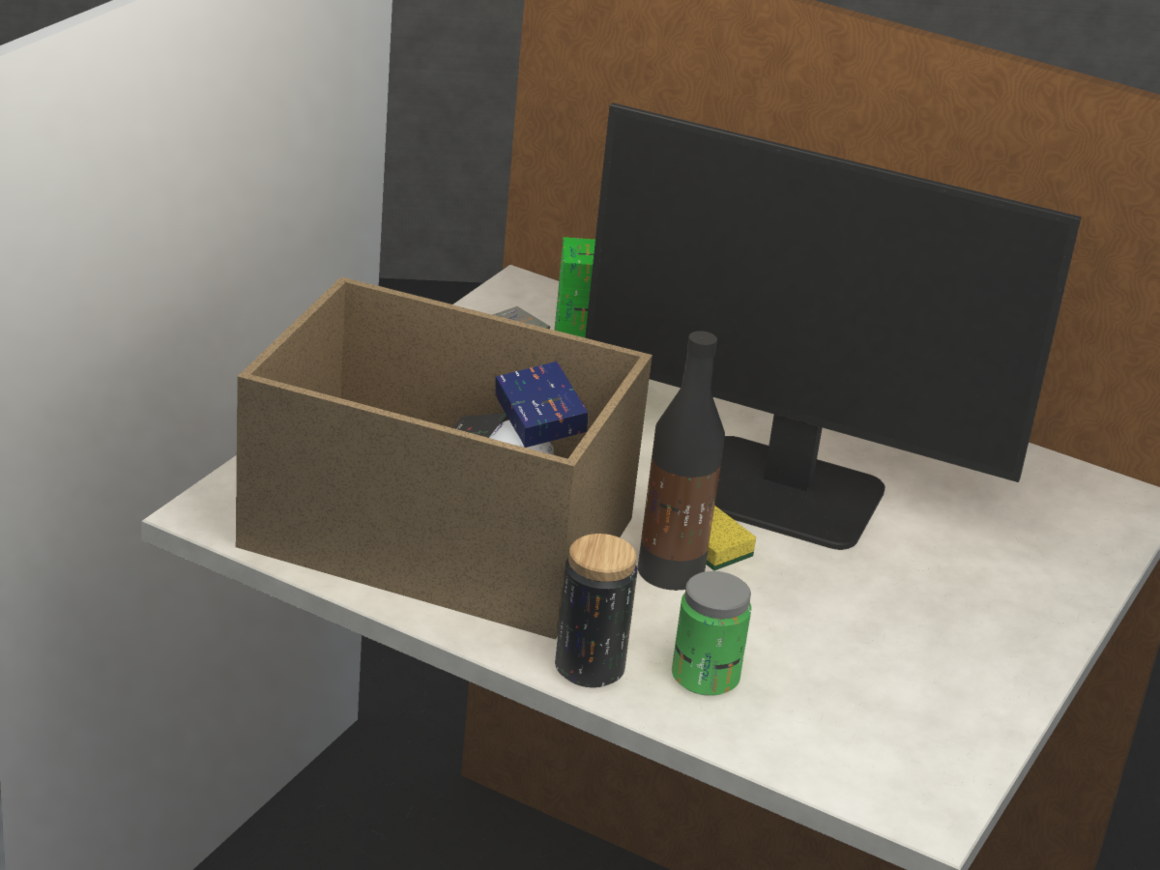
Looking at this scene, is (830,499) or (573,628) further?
(830,499)

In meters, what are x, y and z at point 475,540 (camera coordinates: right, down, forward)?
(-0.111, 0.112, 2.303)

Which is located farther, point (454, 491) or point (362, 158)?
point (362, 158)

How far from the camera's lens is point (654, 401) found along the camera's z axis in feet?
9.116

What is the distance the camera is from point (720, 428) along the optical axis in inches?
92.48

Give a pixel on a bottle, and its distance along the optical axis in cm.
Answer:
(683, 476), 234.9 cm

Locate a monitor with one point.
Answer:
(826, 308)

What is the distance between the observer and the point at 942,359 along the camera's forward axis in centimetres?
244.9

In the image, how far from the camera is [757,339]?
252.8 centimetres

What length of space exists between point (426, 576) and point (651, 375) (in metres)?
0.423

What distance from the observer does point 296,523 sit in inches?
93.50

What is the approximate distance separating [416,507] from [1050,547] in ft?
2.549

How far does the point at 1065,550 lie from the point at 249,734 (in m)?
1.363

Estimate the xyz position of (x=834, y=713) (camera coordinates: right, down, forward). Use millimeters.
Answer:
(265, 290, 2264)

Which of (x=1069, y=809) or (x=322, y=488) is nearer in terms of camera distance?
(x=322, y=488)

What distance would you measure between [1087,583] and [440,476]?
78.0 cm

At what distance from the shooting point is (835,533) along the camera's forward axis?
253.8 centimetres

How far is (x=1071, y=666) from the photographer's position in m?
2.373

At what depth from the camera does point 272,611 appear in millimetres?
3272
